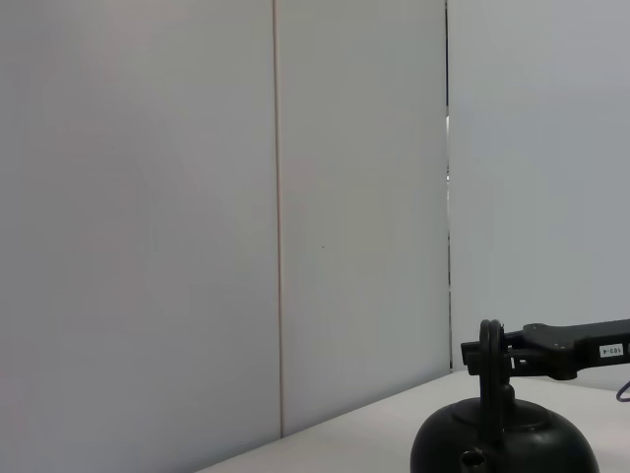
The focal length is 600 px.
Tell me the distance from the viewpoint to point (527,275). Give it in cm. 90.9 cm.
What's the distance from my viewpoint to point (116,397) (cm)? 52.0 cm.
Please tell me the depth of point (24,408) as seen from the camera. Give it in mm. 461 mm.
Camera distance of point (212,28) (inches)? 23.7 in.
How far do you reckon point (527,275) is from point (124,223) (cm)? 62.6 cm.
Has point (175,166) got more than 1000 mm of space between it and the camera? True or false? False.
